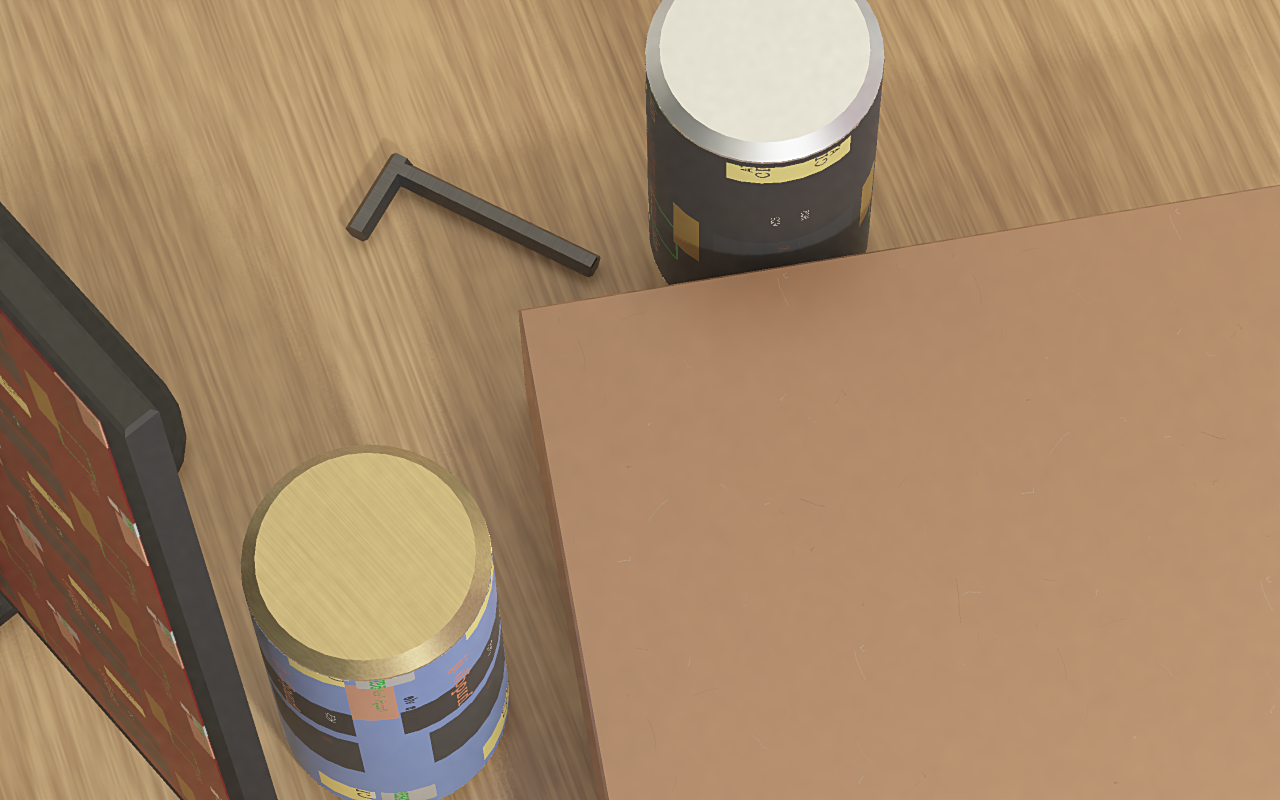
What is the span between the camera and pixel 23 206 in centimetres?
127.6

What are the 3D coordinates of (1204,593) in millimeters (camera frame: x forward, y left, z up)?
(1156, -155, -53)

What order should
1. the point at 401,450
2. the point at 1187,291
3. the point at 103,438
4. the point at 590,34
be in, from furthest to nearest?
1. the point at 590,34
2. the point at 1187,291
3. the point at 401,450
4. the point at 103,438

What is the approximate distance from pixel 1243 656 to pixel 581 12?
304 millimetres

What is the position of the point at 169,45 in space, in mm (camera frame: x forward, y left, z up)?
(1297, 145, 109)

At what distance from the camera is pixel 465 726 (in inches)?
45.55

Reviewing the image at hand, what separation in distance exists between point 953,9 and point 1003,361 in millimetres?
159

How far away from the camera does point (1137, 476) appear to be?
3.836ft

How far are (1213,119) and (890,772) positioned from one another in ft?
0.851

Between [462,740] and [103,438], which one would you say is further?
[462,740]

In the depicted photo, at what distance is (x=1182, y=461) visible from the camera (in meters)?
1.171

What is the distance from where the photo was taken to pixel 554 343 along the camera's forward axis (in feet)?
3.894

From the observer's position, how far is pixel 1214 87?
128.7 cm

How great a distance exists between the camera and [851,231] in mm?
1219

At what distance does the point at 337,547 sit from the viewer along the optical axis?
1.102 meters

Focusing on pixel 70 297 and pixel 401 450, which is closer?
pixel 401 450

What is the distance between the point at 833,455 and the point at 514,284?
139 millimetres

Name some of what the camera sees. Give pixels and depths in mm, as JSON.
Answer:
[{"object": "can", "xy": [760, 133], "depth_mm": 1147}]
